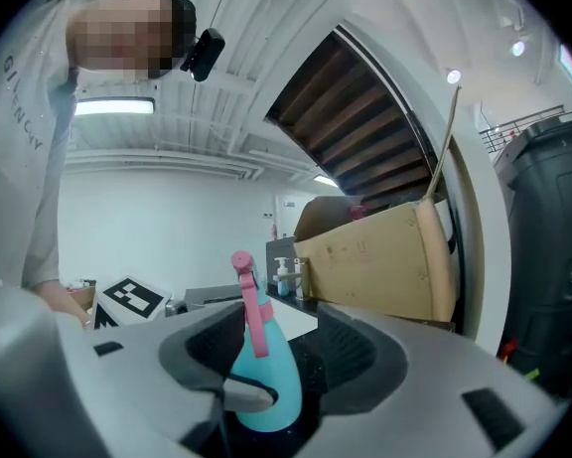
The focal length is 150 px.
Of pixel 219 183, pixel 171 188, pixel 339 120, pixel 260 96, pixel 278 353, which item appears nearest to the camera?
pixel 278 353

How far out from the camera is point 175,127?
1.621 meters

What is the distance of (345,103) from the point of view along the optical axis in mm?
1313

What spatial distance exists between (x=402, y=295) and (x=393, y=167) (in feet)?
6.326

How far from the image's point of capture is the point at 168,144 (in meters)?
1.812

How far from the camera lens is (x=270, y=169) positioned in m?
3.126

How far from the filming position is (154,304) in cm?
11.4

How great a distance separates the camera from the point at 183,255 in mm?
2001

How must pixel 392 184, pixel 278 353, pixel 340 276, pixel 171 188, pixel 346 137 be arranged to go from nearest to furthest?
pixel 278 353 < pixel 340 276 < pixel 346 137 < pixel 392 184 < pixel 171 188

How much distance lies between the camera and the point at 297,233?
670mm

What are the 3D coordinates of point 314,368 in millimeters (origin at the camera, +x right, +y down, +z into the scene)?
(49, 231, 194)

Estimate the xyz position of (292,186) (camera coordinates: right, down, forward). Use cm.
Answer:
(15.1, -98.2, 337.2)

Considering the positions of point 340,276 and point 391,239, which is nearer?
point 391,239

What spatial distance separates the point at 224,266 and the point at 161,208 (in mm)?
1400

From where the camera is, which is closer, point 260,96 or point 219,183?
point 260,96

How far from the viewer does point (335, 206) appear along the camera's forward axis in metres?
0.719

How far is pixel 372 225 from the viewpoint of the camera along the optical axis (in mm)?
350

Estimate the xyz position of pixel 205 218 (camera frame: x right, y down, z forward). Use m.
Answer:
(-1.329, -0.185, 2.274)

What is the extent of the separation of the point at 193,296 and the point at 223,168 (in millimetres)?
2392

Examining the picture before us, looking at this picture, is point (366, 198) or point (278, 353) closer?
point (278, 353)

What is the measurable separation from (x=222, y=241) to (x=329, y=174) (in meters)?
1.991

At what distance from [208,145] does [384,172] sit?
106.80 inches

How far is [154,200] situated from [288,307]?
2.579 m
